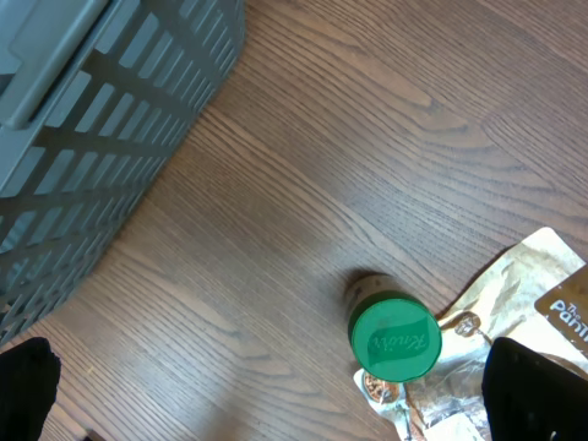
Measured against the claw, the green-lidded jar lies right.
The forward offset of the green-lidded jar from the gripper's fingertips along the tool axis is 16.5 cm.
